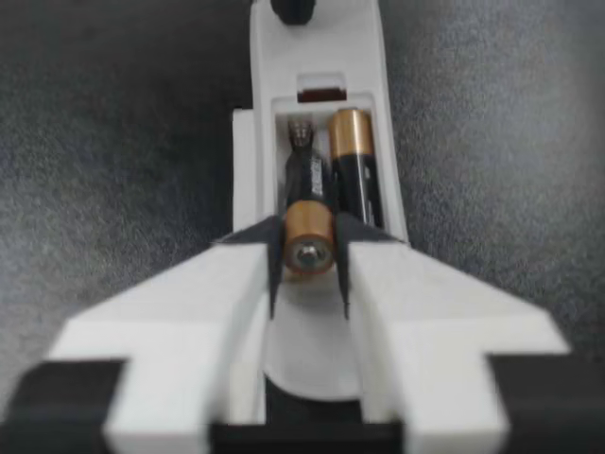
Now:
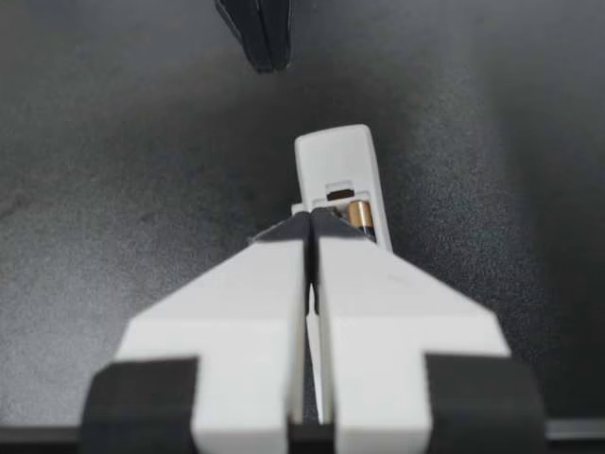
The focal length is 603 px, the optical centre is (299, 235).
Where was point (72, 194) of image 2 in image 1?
out of view
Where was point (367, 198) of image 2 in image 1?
[368, 105]
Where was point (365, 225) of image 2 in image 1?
[360, 153]
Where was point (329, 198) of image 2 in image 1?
[302, 99]
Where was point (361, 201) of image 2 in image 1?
[357, 111]
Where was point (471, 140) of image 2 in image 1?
[533, 49]
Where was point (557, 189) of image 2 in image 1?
out of view
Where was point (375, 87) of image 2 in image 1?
out of view
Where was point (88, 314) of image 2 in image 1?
out of view
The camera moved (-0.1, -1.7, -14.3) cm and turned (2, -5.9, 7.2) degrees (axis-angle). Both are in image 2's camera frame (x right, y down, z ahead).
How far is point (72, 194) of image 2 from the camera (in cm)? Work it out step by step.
In image 1: out of view, so can't triangulate
Estimated depth ≈ 39.7 cm
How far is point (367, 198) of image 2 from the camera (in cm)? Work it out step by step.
In image 1: (368, 105)
Lens distortion: small
With the camera's turn undone = (368, 105) rotated by (-2, 5.9, -7.2) degrees = (415, 113)
Shift in y = 113 - 198 = -85 px
Pixels from centre = 113 - 235 = -122 px
Depth = (focal length × move down - pixels from centre × move ahead) / shift = (603 × (-1.7) - (-122) × (-14.3)) / (-85) = (-1025.1 - 1744.6) / (-85) = -2769.7 / (-85) = 32.6 cm
